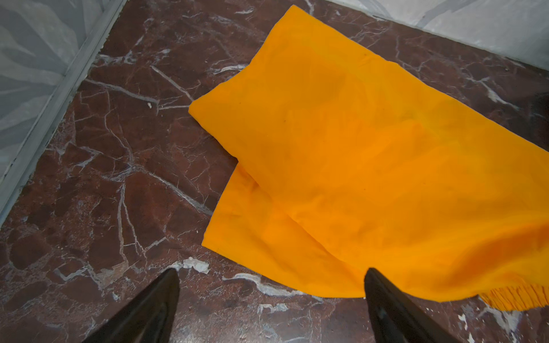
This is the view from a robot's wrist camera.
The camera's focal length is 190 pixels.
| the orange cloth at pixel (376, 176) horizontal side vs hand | Right |
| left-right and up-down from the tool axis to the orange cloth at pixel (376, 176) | 135 mm right / 29 mm down |
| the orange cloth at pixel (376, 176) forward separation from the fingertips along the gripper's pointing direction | 155 mm |
